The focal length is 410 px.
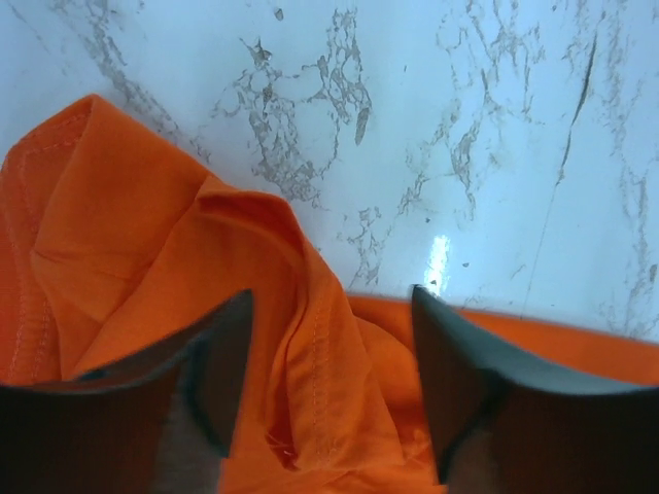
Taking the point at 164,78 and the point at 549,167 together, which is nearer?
the point at 164,78

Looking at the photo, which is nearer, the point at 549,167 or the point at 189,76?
the point at 189,76

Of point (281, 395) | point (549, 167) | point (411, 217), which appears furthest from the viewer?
point (549, 167)

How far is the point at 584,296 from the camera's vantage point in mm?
275

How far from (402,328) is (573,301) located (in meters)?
0.133

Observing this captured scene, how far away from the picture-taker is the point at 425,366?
12.9 centimetres

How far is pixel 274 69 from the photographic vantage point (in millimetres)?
184

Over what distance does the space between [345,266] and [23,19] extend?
0.553ft

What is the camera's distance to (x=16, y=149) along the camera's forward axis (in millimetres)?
153

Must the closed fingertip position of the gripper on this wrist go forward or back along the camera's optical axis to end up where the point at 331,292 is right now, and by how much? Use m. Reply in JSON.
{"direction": "forward", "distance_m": 0.027}

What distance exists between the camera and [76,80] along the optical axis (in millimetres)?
161

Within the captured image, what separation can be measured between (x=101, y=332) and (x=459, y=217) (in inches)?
7.34

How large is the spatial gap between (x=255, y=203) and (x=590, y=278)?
0.239 m

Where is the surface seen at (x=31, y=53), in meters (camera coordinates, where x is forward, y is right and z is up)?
(0.155, -0.118, 0.076)

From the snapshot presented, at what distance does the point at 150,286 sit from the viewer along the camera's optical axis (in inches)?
6.47

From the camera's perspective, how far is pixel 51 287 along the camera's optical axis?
15.7cm

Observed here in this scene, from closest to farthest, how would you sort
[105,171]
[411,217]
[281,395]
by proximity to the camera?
[105,171]
[281,395]
[411,217]

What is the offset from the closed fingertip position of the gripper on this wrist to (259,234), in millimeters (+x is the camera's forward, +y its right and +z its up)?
(13, -29, 24)

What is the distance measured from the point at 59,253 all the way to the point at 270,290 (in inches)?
3.24

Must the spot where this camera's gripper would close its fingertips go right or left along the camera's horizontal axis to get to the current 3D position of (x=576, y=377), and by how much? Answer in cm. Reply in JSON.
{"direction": "right", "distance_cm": 4.7}

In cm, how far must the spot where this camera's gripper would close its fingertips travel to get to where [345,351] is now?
4.5

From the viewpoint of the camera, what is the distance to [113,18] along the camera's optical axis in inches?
6.32

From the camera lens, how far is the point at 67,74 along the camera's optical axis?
159 millimetres

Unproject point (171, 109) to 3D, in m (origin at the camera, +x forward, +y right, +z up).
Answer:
(0.174, -0.071, 0.060)

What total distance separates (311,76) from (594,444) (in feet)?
0.590

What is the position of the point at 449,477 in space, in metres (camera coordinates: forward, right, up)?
(0.101, 0.029, -0.058)

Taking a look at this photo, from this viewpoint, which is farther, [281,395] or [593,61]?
[593,61]
